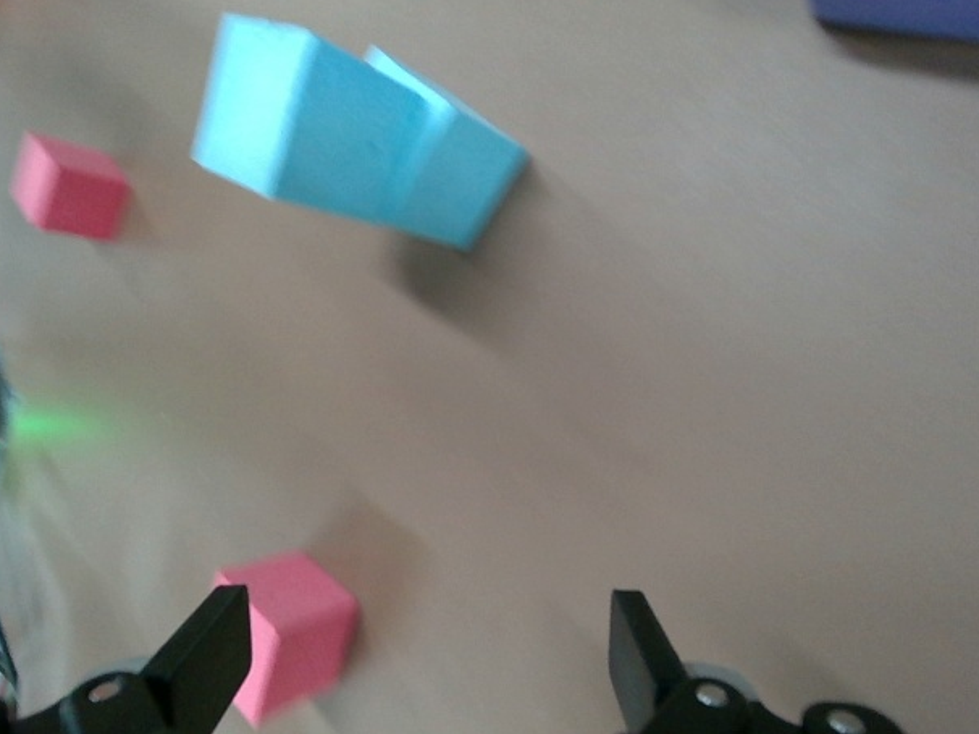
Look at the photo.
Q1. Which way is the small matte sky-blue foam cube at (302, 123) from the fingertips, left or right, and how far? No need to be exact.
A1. Left by 0.05 meters

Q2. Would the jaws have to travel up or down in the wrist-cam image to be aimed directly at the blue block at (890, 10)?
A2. Up

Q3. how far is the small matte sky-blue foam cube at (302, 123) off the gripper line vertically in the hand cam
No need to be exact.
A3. Up by 0.14 meters

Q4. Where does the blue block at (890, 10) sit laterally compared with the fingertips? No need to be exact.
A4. Right by 0.15 meters

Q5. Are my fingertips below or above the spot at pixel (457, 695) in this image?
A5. Above

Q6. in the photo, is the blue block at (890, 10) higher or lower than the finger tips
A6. Higher

